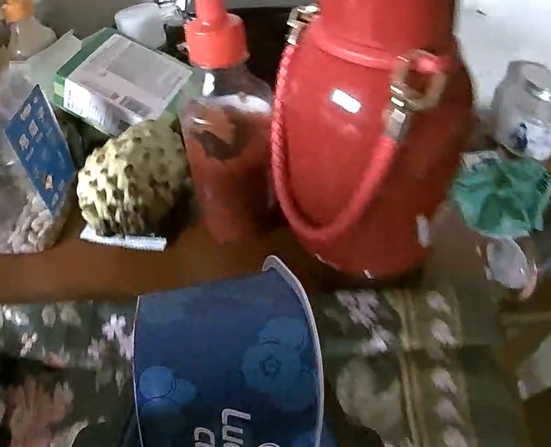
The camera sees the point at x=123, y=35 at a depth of 360 millimeters.
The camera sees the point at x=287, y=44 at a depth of 227 millimeters.
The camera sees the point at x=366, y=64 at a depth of 174 millimeters.
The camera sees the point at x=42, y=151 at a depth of 279 millimeters.
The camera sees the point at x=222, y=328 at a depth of 101 millimeters.
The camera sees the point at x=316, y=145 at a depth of 215 millimeters.
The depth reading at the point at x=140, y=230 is 284 millimeters.
